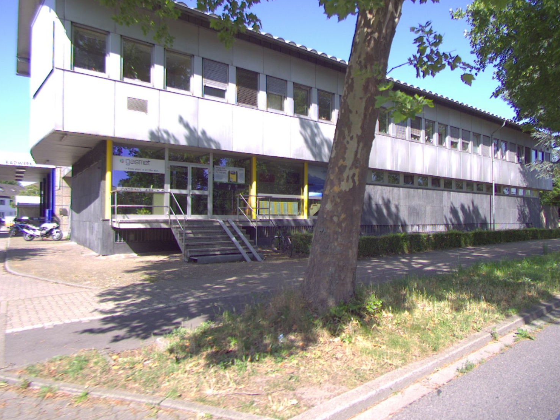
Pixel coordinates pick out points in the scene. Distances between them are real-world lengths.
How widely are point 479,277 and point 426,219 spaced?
55.4ft

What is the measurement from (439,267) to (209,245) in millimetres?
7152

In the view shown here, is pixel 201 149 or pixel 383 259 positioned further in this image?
pixel 201 149

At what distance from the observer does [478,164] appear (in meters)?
26.9

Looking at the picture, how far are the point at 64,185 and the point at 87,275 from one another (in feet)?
64.4

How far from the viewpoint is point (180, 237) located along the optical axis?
1232 cm

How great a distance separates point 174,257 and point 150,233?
71.5 inches

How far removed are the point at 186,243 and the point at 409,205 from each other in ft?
51.4

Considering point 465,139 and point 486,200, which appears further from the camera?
point 486,200

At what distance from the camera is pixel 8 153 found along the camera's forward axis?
2393cm

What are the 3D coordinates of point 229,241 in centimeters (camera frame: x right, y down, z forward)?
(-175, 102, 1287)

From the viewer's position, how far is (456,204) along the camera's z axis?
85.8 feet

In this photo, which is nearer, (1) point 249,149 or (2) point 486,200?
(1) point 249,149

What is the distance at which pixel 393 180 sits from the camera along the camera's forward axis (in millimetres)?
22534

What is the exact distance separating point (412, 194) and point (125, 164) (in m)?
16.8

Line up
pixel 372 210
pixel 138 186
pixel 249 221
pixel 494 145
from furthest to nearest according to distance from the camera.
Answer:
pixel 494 145 → pixel 372 210 → pixel 249 221 → pixel 138 186

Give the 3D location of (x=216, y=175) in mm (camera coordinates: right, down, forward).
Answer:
(-2673, -1396, 15869)

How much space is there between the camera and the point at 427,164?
23257 mm

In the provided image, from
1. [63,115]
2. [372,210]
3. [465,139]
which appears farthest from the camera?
[465,139]

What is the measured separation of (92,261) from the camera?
39.1 ft

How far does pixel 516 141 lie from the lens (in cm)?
3073

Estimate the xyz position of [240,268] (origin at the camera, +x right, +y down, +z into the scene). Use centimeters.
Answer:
(-108, 155, 1033)

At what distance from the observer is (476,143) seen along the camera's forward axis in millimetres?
27345
